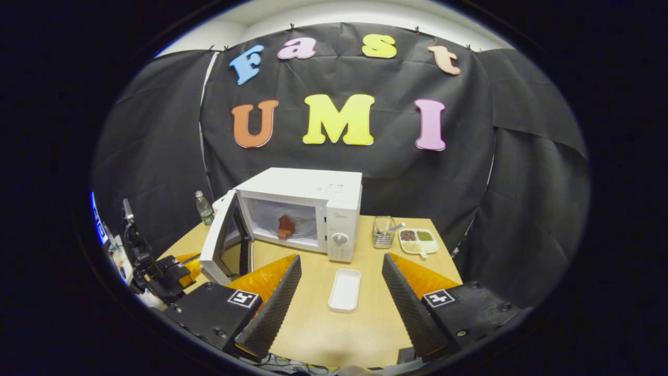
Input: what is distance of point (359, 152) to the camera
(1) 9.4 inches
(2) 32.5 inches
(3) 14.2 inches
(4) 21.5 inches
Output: (2) 32.5 inches
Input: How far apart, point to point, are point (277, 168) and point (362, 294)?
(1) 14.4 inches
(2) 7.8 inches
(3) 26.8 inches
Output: (3) 26.8 inches
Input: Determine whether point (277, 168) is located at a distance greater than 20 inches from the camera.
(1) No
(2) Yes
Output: (2) Yes
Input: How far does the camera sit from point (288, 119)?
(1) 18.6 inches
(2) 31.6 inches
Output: (2) 31.6 inches
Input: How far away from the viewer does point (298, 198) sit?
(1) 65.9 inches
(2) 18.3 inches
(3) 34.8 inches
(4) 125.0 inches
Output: (2) 18.3 inches
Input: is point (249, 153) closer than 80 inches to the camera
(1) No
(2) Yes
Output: (2) Yes
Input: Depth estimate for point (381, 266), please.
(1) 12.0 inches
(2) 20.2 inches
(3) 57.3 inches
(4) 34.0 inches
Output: (2) 20.2 inches
